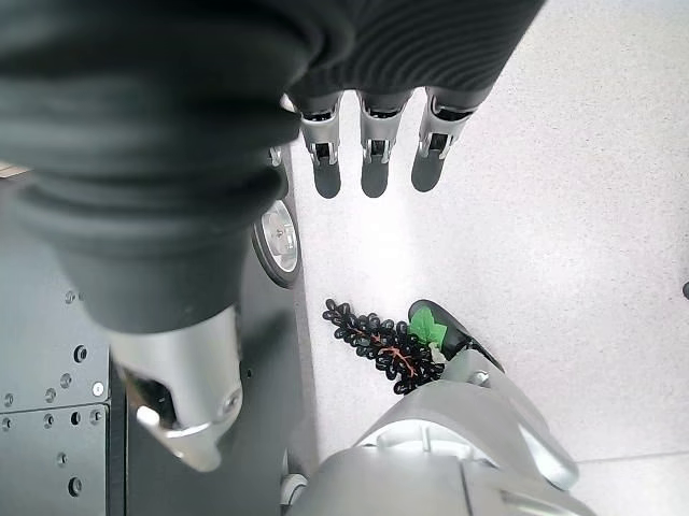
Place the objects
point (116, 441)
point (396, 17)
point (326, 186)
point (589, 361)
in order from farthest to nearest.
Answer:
point (589, 361), point (116, 441), point (326, 186), point (396, 17)

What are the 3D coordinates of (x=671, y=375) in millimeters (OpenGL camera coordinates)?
(522, -154, -513)

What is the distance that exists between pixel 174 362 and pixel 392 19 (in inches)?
3.14

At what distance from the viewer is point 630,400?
52.2 cm

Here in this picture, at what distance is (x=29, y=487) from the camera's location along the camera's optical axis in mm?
253

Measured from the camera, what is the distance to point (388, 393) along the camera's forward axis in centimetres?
61.7

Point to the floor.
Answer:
(560, 270)

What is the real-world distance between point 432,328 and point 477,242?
180 mm

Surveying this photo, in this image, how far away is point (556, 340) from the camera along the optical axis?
0.561m

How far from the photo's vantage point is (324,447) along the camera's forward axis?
2.072ft

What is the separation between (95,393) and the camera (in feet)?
0.838

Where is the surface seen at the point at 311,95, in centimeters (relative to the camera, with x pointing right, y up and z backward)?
(-0.5, 5.2, -9.9)

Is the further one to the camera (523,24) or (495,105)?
(495,105)

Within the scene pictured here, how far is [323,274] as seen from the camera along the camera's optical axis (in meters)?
0.684

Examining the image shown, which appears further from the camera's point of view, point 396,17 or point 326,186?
point 326,186

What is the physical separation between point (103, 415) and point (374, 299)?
1.564ft

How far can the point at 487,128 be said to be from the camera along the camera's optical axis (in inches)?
25.35

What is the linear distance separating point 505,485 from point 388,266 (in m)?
0.521
